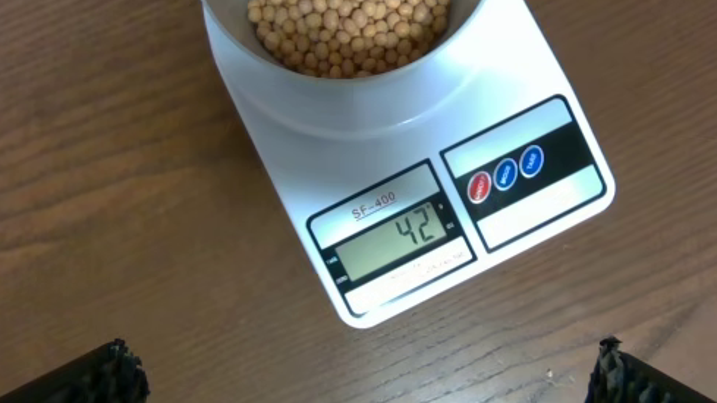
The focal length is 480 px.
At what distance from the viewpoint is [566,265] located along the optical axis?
0.794 feet

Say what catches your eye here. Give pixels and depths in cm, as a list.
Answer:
- scale [409,164]: 23.1 cm

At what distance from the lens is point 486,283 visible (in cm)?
24.4

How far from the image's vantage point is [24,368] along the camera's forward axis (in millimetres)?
252

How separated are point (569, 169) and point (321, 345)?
0.500 ft

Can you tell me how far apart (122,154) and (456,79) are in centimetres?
18.1

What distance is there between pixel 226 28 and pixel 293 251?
116 millimetres

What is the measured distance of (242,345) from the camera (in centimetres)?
24.7

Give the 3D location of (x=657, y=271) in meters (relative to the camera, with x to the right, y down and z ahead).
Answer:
(0.154, 0.036, 0.239)

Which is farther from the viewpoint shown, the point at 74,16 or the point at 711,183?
the point at 74,16

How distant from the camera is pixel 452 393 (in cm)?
23.9

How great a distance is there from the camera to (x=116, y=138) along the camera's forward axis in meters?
0.26

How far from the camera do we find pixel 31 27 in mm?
271

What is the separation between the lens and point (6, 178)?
0.862ft

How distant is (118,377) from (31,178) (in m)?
0.22

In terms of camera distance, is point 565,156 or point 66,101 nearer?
point 565,156

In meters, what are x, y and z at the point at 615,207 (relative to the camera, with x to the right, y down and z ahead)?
(0.134, 0.003, 0.244)
